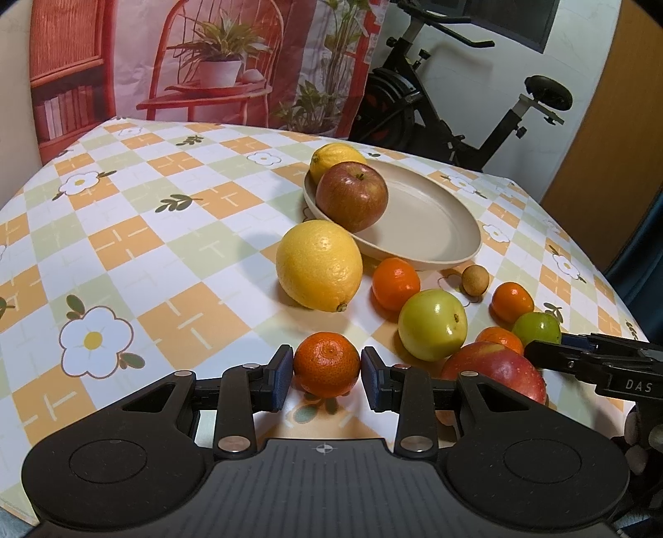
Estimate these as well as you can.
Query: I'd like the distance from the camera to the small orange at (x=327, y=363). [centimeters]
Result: 14.4 centimetres
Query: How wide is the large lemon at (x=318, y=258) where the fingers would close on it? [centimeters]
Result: 5.6 centimetres
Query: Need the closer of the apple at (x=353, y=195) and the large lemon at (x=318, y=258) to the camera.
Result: the large lemon
